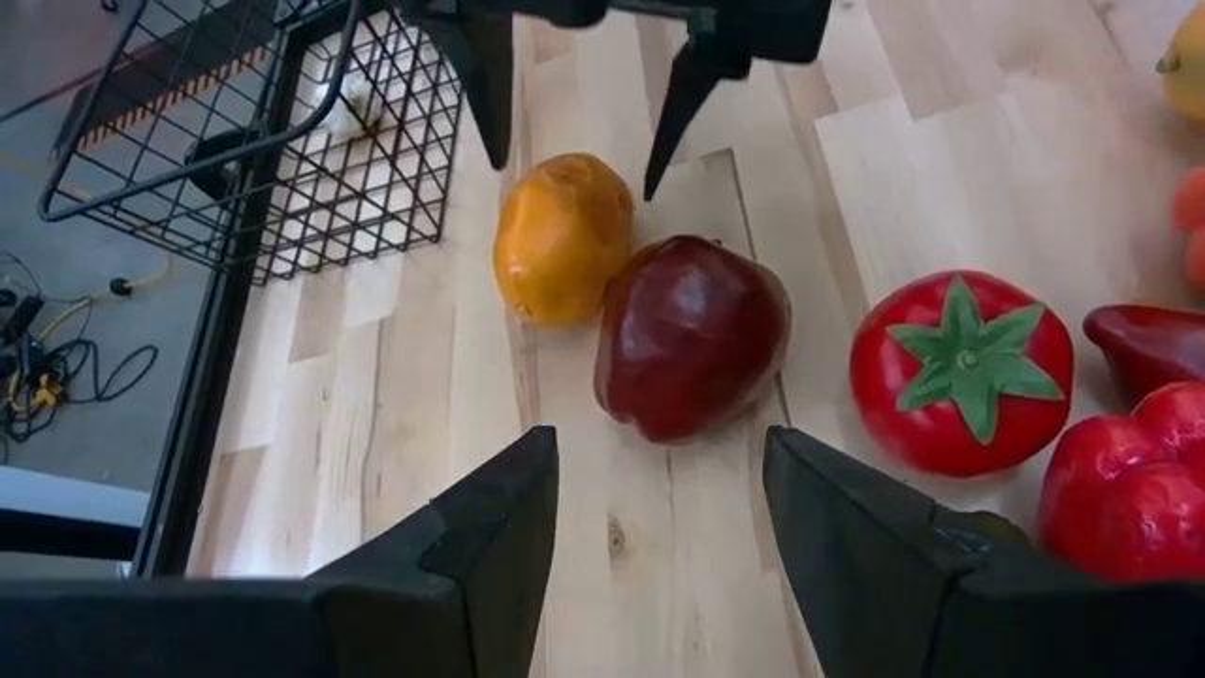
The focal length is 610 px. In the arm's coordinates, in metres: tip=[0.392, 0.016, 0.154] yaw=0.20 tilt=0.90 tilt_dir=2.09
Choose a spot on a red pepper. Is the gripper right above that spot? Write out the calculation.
Red pepper: at (1149, 338)
Spot straight below the gripper: (786, 570)
Gap right in the picture ≈ 0.129 m
Gap up in the picture ≈ 0.061 m
Picture right, in the arm's axes = (cos(yaw), sin(yaw)) = (cos(0.20), sin(0.20)) = (0.980, 0.199)
Picture up, in the arm's axes = (-sin(yaw), cos(yaw)) = (-0.199, 0.980)
Move = gap right · picture right + gap up · picture up = 0.129 · (0.980, 0.199) + 0.061 · (-0.199, 0.980) = (0.114, 0.085) m
Target = tip + move = (0.392, 0.016) + (0.114, 0.085) = (0.506, 0.101) m
Length of the move = √(0.114² + 0.085²) = 0.142 m
Lined up (within 0.02 m)? 0.142 ≥ 0.02, so no
